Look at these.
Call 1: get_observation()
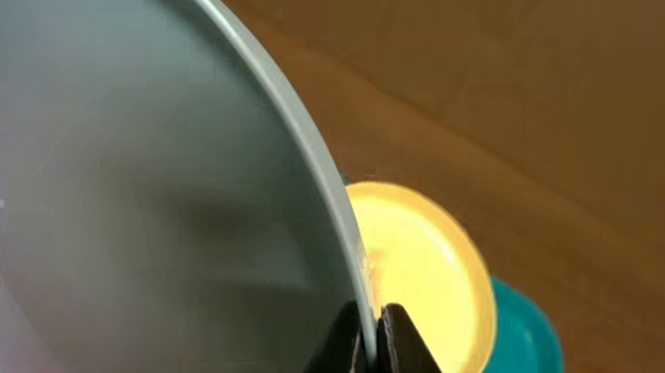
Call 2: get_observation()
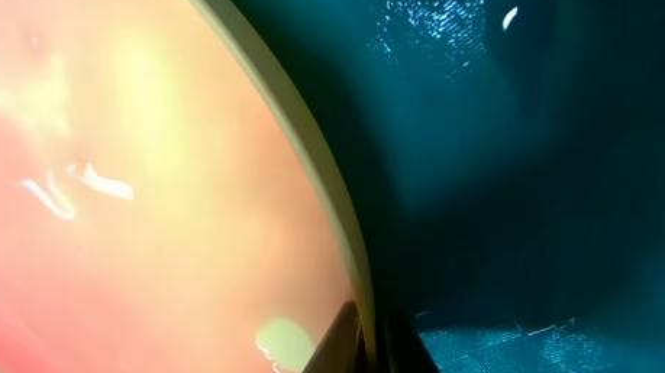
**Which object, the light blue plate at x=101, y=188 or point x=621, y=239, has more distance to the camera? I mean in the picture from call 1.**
point x=621, y=239

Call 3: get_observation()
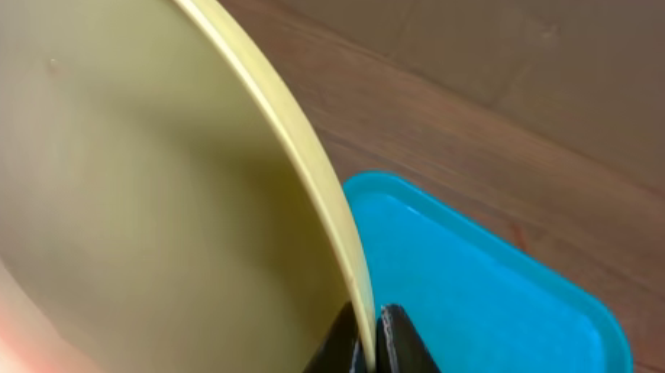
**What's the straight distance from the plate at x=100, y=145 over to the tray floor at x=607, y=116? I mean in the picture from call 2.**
about 106 mm

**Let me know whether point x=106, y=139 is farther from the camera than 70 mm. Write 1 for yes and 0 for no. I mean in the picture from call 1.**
1

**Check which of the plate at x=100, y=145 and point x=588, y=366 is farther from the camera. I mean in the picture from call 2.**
the plate at x=100, y=145

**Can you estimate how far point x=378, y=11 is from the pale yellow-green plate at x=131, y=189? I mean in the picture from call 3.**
about 467 mm

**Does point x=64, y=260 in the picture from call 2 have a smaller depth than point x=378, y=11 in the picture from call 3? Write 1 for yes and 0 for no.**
1

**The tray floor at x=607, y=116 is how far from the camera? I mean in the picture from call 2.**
about 69 mm

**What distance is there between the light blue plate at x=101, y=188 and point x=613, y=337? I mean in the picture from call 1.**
about 554 mm

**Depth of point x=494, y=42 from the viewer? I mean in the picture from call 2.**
about 71 mm

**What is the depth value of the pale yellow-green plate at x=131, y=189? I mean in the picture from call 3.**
about 129 mm

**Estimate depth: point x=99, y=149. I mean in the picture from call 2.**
about 114 mm

